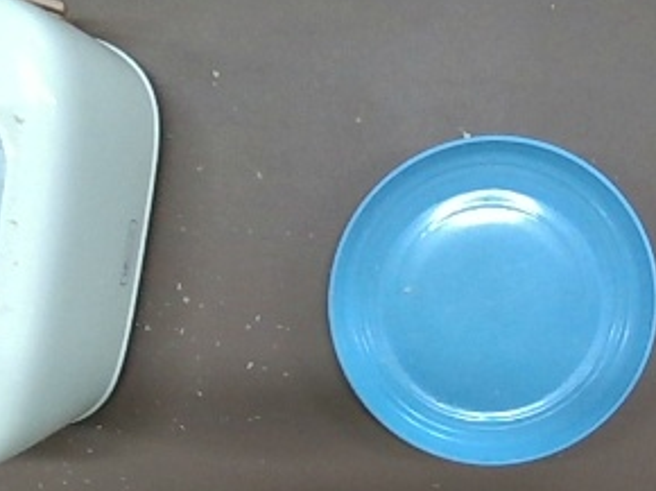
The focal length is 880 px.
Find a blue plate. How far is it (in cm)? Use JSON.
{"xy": [494, 274], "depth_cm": 53.9}
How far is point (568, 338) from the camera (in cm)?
54.4
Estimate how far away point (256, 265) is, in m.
0.540
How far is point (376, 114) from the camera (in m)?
0.531
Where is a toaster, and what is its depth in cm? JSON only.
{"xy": [62, 109], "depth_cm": 37.9}
